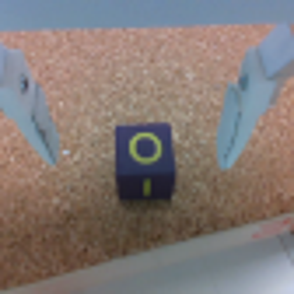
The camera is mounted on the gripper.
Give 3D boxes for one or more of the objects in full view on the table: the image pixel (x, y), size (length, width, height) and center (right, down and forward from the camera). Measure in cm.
dark purple cube: [145, 162]; [3.7, 3.3, 3.5]; [-0.1, 1.1, 22.8] cm

